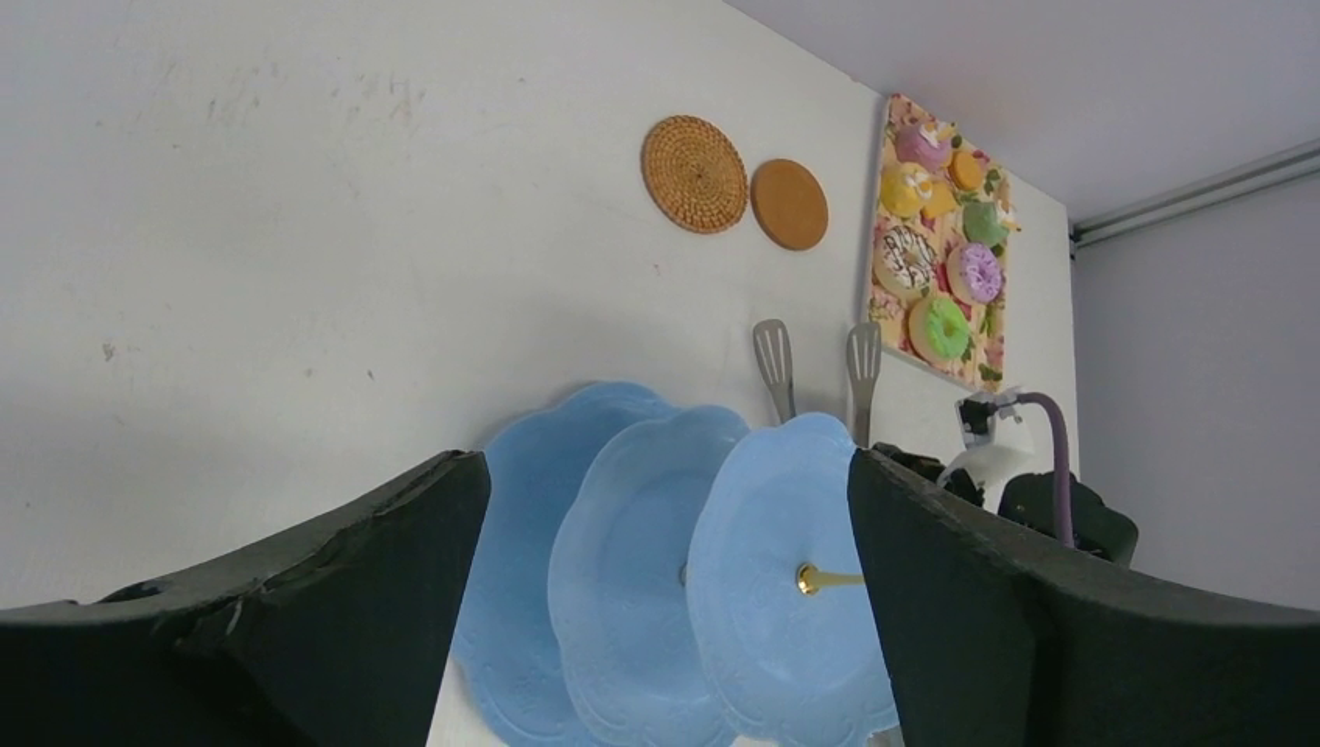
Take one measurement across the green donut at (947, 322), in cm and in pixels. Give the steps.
True size ≈ 6.4 cm
Edge pixels: (947, 298), (947, 358)
Apparent size = 358 - 298 = 60 px
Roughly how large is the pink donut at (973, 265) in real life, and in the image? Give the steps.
True size ≈ 6.6 cm
Edge pixels: (975, 243), (975, 302)
Apparent size = 302 - 243 = 59 px
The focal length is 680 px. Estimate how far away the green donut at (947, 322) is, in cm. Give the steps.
Distance from the camera = focal length × true size / apparent size = 680 × 6.4 / 60 = 72.5 cm
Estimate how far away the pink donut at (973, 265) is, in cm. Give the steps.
Distance from the camera = focal length × true size / apparent size = 680 × 6.6 / 59 = 76.1 cm
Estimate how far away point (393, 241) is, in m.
0.437
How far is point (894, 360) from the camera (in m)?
0.667
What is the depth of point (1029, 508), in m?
0.402
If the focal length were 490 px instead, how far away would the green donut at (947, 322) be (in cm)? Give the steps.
Distance from the camera = focal length × true size / apparent size = 490 × 6.4 / 60 = 52.3 cm
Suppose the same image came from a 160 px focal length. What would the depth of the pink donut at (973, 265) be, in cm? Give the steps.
Distance from the camera = focal length × true size / apparent size = 160 × 6.6 / 59 = 17.9 cm
